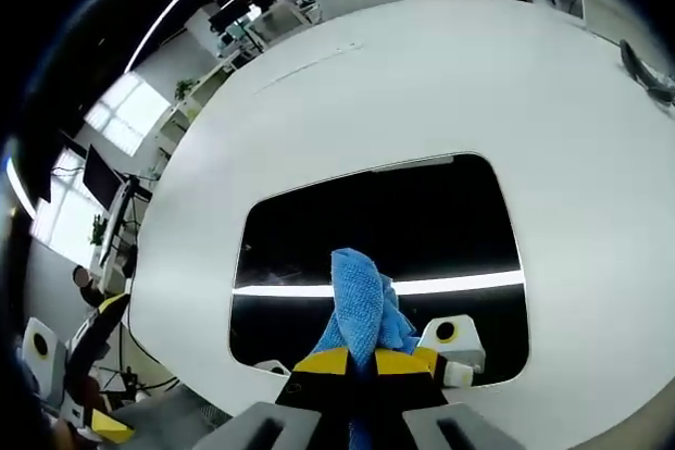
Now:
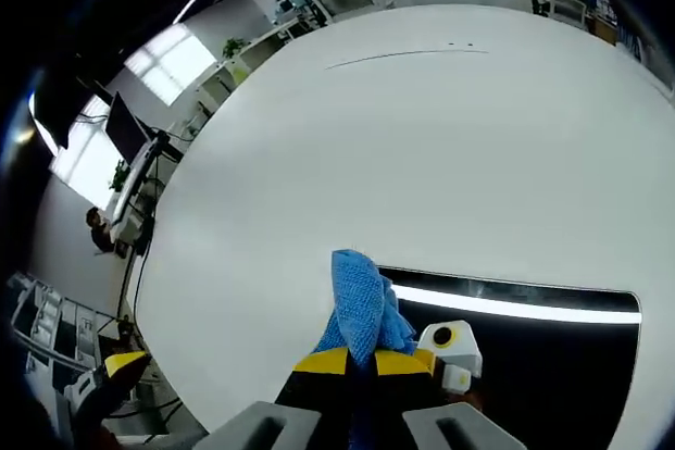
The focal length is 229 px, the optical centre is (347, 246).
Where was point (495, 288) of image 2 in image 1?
[329, 184]
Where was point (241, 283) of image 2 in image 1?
[197, 248]
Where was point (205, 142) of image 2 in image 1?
[171, 177]
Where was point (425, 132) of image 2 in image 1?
[300, 118]
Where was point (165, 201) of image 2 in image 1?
[144, 229]
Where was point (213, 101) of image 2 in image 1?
[172, 144]
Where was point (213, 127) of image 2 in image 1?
[176, 161]
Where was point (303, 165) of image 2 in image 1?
[231, 165]
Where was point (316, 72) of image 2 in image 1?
[244, 100]
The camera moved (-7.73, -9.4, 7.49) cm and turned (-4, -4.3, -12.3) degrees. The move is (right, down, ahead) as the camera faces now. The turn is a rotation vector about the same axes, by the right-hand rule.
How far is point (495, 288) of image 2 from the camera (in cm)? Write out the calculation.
Match in image 1: (329, 184)
Lens distortion: too large to triangulate
Depth by eye ≈ 11.5 cm
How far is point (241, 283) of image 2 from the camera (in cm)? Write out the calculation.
Match in image 1: (197, 248)
Lens distortion: too large to triangulate
Depth by eye ≈ 20.3 cm
